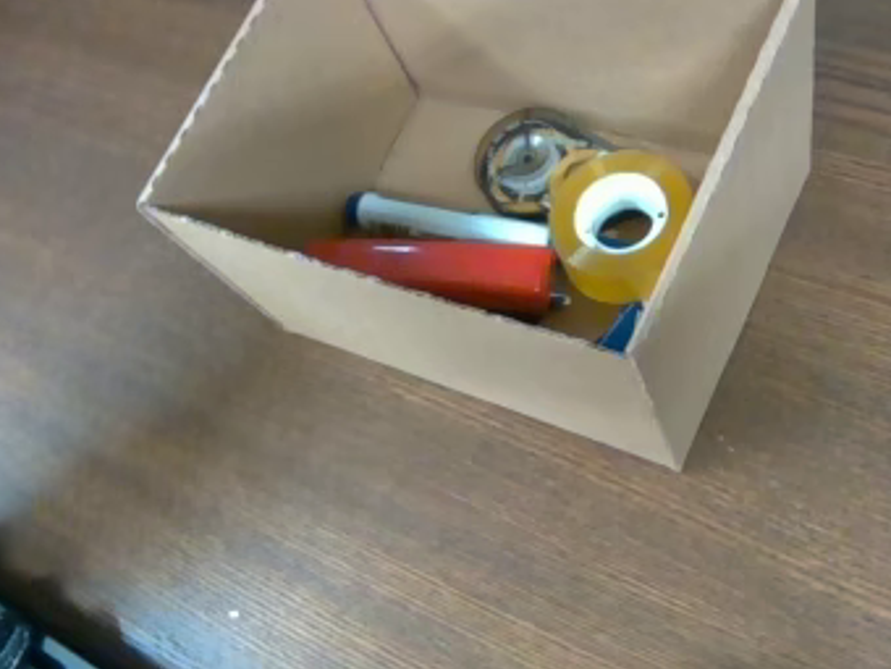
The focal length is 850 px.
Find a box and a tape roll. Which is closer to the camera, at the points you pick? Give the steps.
Box: pixel (373, 69), depth ~ 36.8 cm
Tape roll: pixel (619, 190), depth ~ 32.0 cm
Depths: 32.0 < 36.8
Closer: tape roll
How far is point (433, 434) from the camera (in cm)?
34.8
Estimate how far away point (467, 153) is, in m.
0.384
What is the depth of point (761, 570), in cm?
29.3
